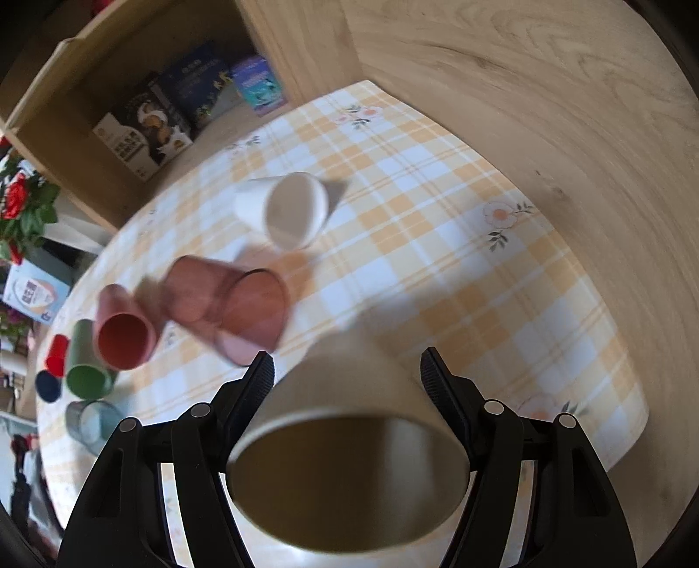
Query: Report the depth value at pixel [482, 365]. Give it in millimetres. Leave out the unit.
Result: 158
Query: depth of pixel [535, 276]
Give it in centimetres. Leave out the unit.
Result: 17.0
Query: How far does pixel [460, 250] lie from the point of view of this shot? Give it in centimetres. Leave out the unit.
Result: 19.6
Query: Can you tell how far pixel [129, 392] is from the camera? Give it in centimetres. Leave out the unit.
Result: 23.0
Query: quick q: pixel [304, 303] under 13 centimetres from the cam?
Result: No
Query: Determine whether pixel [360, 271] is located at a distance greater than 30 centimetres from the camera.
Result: No
